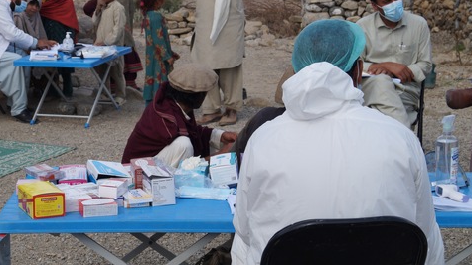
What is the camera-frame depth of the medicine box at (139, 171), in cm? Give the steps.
Edges: (142, 157), (142, 188)
Actual size parallel to the image plane: about 12.6 cm
Apparent size = 188 - 157 = 31 px
Focal length: about 810 px
Distance = focal length * actual size / apparent size = 810 * 12.6 / 31 = 329.2 cm
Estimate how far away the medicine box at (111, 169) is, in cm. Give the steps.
Edges: (87, 170), (127, 168)
Actual size parallel to the image plane: about 17.2 cm
Apparent size = sqrt((127 - 87)^2 + (170 - 168)^2) = 40 px
Distance = focal length * actual size / apparent size = 810 * 17.2 / 40 = 348.3 cm
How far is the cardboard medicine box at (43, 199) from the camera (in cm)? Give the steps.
Edges: (17, 199), (65, 199)
Actual size parallel to the image plane: about 18.0 cm
Apparent size = 65 - 17 = 48 px
Distance = focal length * actual size / apparent size = 810 * 18.0 / 48 = 303.8 cm
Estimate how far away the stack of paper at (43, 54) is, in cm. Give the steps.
Edges: (29, 55), (58, 55)
Actual size parallel to the image plane: about 27.1 cm
Apparent size = 58 - 29 = 29 px
Distance = focal length * actual size / apparent size = 810 * 27.1 / 29 = 756.9 cm
